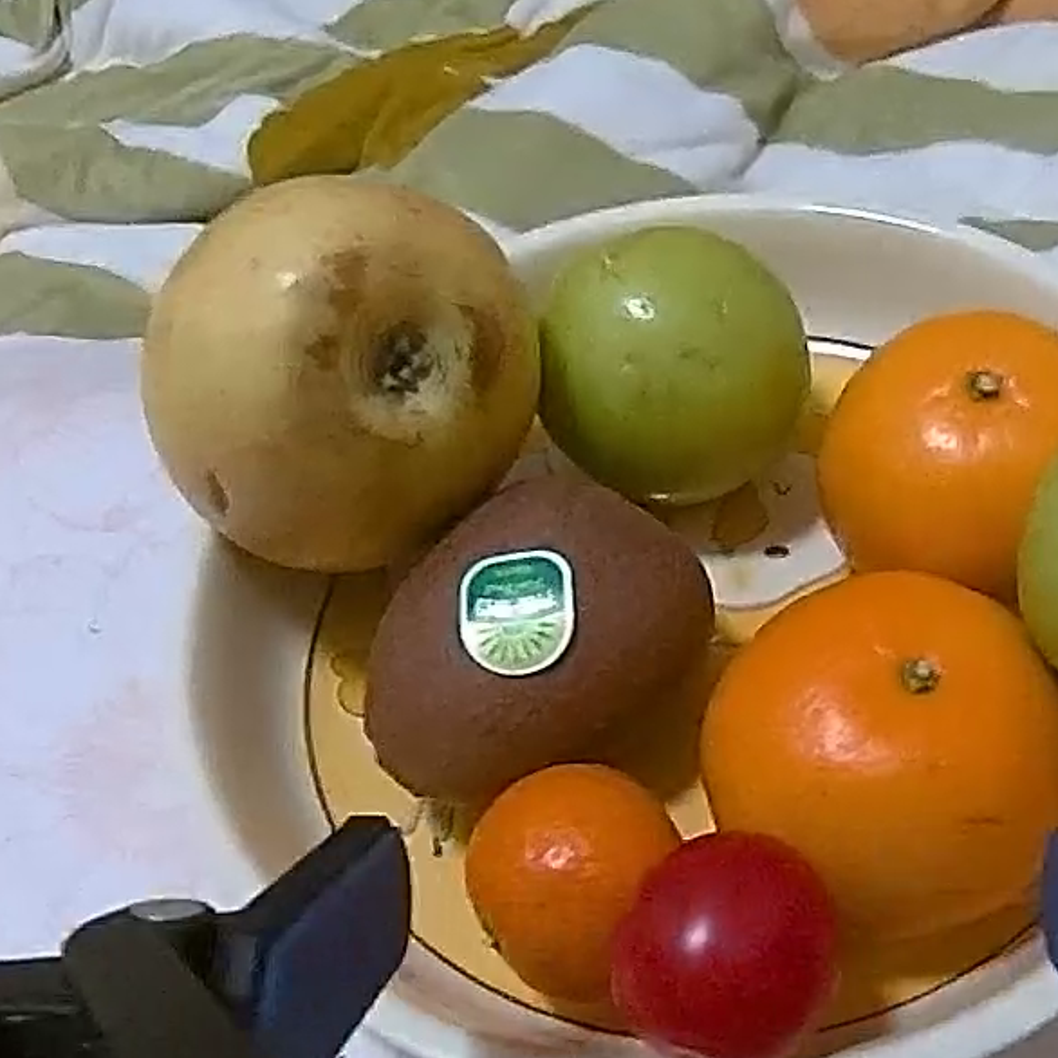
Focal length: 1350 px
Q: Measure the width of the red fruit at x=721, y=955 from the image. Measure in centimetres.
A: 2.8 centimetres.
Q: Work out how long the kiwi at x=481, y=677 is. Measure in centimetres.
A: 6.2 centimetres.
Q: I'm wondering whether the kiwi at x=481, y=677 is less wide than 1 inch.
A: Nope.
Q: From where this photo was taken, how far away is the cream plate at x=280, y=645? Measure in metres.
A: 0.249 metres.
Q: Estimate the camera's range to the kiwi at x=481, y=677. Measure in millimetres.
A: 208 millimetres.
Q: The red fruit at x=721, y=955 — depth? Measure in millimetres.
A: 167 millimetres.
